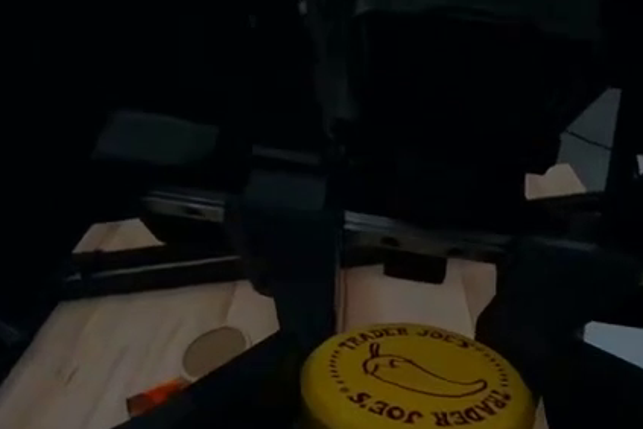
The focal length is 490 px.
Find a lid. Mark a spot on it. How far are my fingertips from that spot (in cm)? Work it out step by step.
Where the fingertips would meet: pixel (423, 354), depth ~ 11.0 cm
Lid: pixel (414, 413), depth ~ 8.9 cm
Ahead = object depth - fingertip depth = 8.9 - 11.0 = -2.1 cm
Right of the fingertips ~ -0.3 cm
Down from the fingertips ~ 0.7 cm
Straight-line distance = sqrt(ahead**2 + right**2 + down**2) = sqrt((-2.1)**2 + (-0.3)**2 + 0.7**2) = 2.2 cm
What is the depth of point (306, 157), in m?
0.136
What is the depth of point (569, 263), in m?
0.123
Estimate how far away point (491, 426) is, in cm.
8.9
